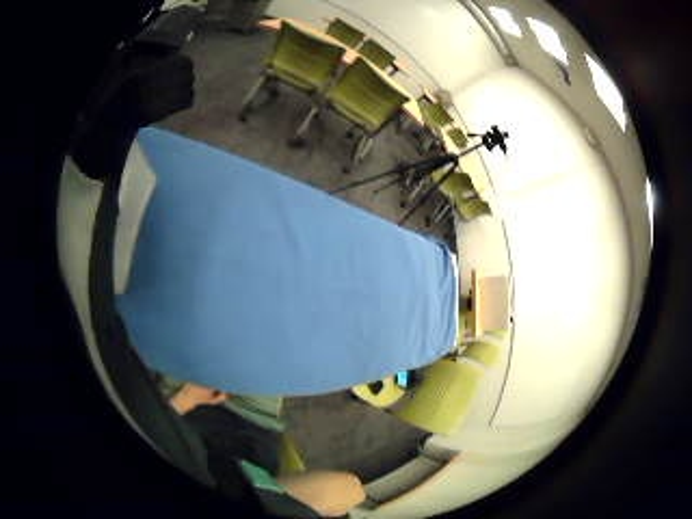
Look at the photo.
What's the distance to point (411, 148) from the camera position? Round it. 2.51 m
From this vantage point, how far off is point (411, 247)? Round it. 0.56 m
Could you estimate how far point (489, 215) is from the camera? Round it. 1.74 m
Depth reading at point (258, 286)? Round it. 0.26 m
